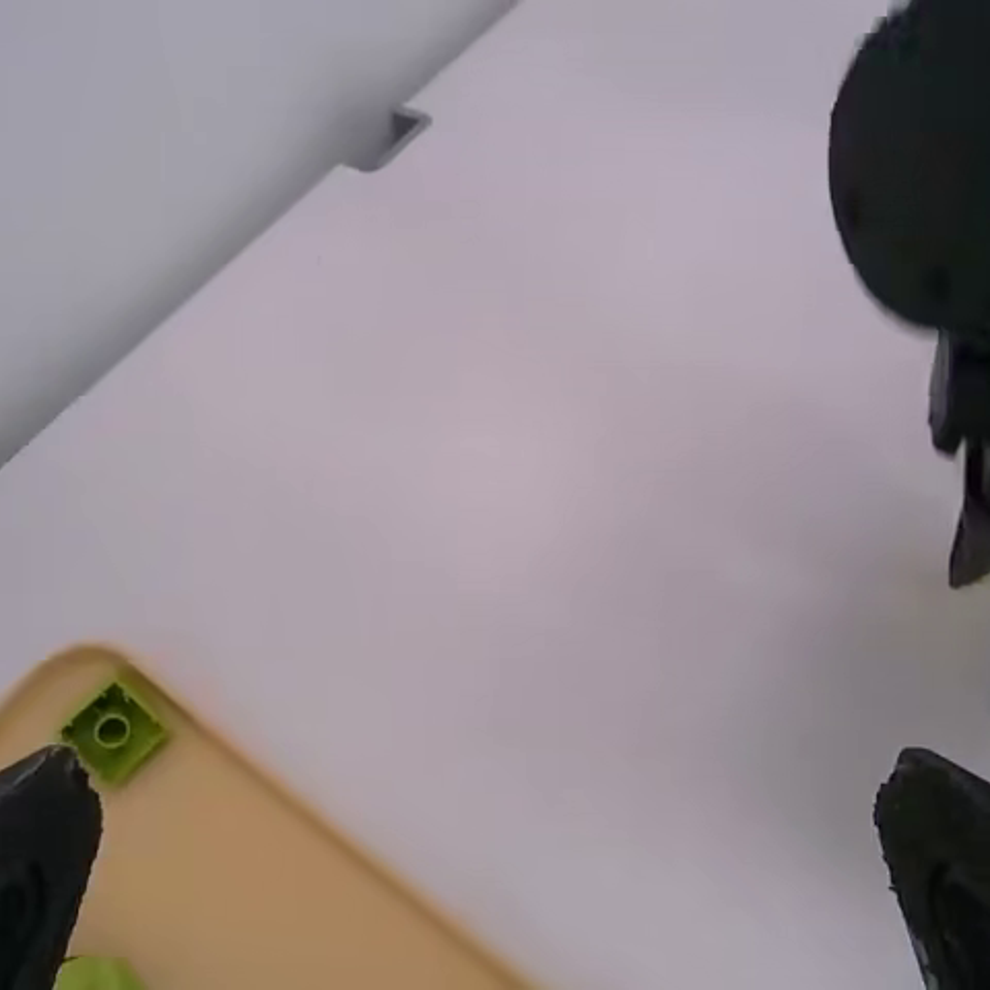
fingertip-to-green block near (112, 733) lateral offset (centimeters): left: 15.3
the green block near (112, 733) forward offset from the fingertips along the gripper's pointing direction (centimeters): 18.8
